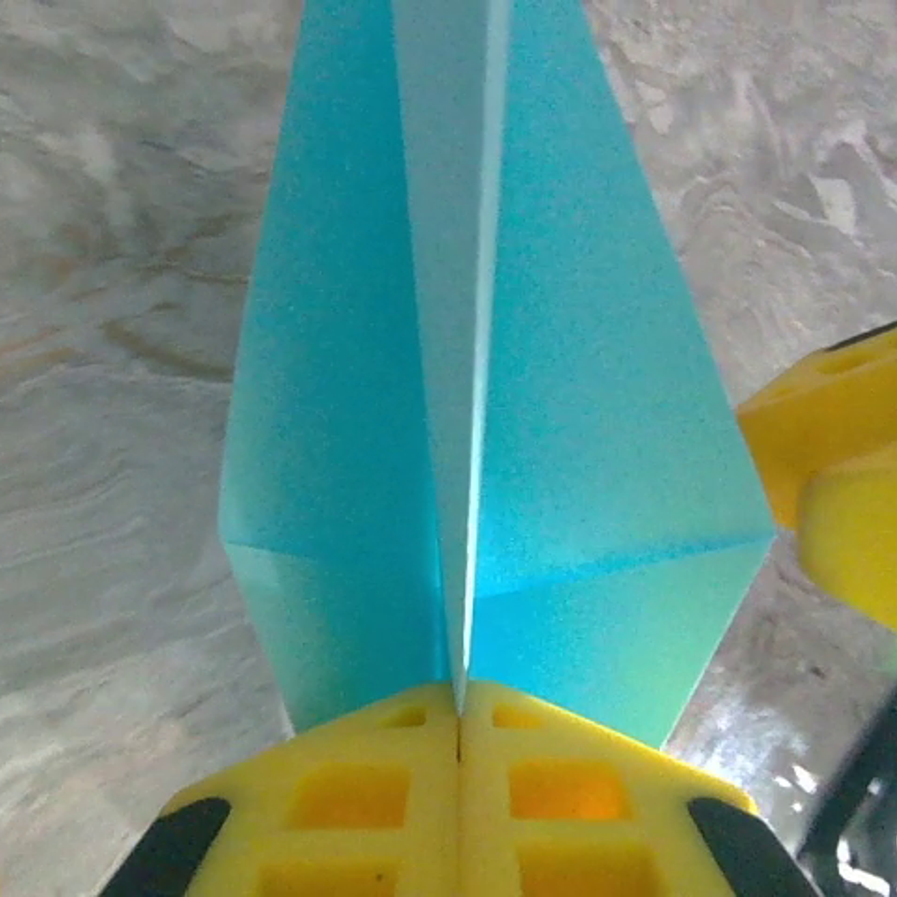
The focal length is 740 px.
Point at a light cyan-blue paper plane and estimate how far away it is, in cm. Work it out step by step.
Position in the image: (557, 550)
Endpoints: (238, 355), (716, 376)
Span in pixels = √((716 - 238)² + (376 - 355)²) = 478 px
Physical span ≈ 5.7 cm
Depth = focal length × physical span / span in pixels = 740 × 5.7 / 478 = 8.8 cm
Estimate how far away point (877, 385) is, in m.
0.121
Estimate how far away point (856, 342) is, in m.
0.139
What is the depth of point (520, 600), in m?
0.081
